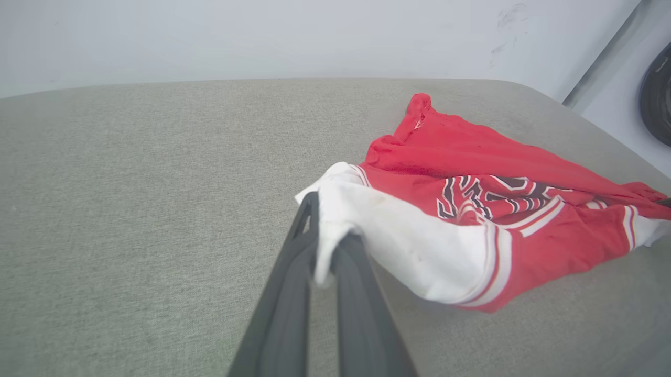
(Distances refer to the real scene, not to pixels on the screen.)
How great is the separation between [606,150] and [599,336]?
35.0 cm

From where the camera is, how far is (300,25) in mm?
563

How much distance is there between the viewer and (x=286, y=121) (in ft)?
1.10

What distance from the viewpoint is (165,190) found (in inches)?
9.31

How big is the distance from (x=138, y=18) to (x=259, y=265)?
56.3cm

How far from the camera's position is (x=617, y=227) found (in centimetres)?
25.9

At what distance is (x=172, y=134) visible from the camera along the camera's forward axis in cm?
29.3

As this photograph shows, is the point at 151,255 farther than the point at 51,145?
No

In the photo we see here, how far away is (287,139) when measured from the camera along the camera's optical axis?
0.31 m

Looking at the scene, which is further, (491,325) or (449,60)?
(449,60)

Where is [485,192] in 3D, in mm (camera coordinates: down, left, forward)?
(14, -157, 267)

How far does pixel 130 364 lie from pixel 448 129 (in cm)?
37.9

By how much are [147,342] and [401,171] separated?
0.826 ft

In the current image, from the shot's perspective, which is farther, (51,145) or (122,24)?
(122,24)

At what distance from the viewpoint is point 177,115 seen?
12.75 inches

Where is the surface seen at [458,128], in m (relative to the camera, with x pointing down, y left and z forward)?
(-0.067, -0.165, 0.341)

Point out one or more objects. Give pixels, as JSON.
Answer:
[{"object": "white sleeve", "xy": [409, 246]}]

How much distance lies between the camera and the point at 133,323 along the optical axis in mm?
163
